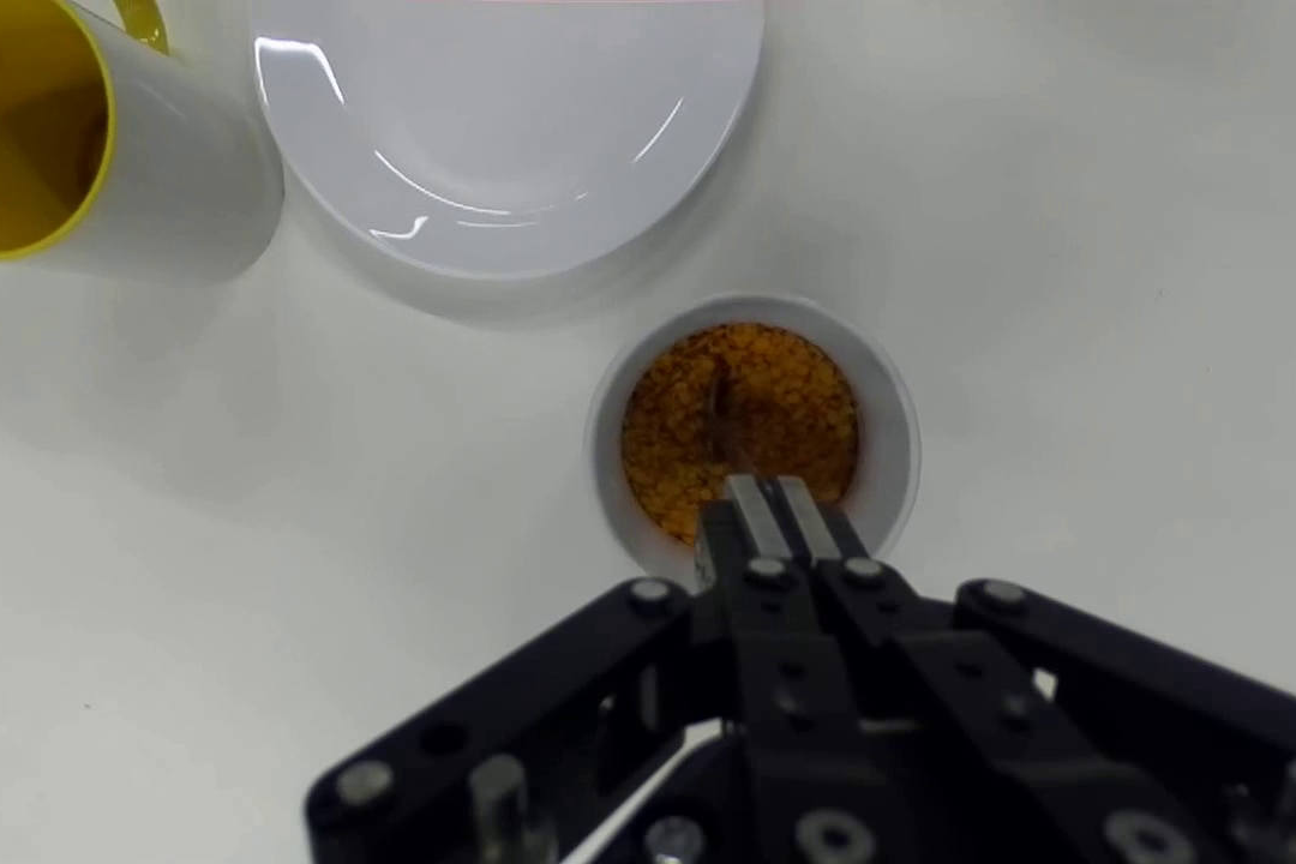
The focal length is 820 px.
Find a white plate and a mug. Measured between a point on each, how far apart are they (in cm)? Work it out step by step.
White plate: at (502, 127), depth: about 31.1 cm
Mug: at (59, 154), depth: about 30.7 cm
Gap in the image plane: about 16.5 cm
Depth gap = 31.1 - 30.7 = 0.4 cm
Total distance = sqrt(gap in the image plane^2 + depth gap^2) = sqrt(16.5^2 + 0.4^2) = 16.5 cm
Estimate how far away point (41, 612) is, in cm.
35.2
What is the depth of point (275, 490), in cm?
33.6
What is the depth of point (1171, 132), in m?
0.288
